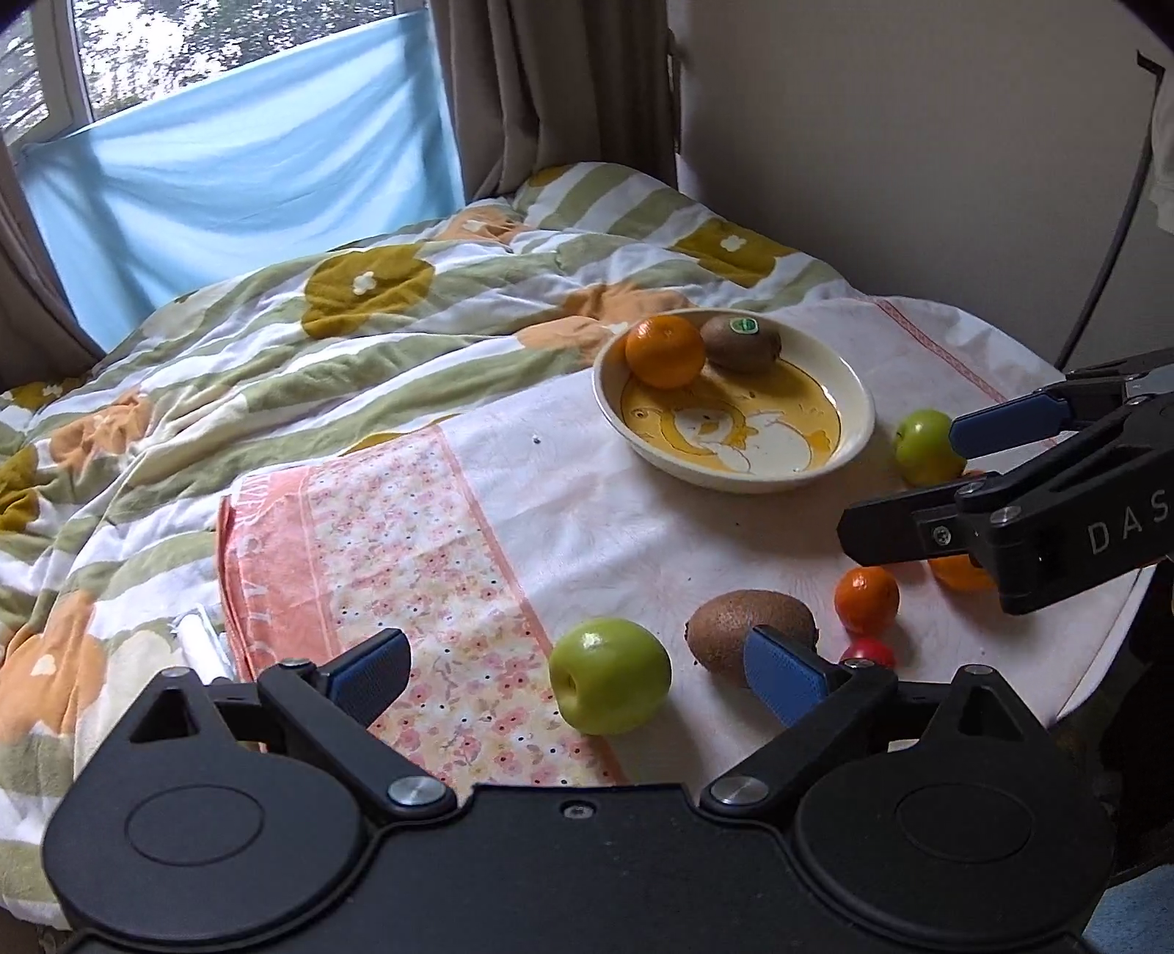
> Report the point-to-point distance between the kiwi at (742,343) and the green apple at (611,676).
Close to 27.6 centimetres.
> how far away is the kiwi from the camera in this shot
Maybe 38.5 centimetres.
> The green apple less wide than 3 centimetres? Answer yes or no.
No.
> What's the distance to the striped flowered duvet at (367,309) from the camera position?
84.8 centimetres.
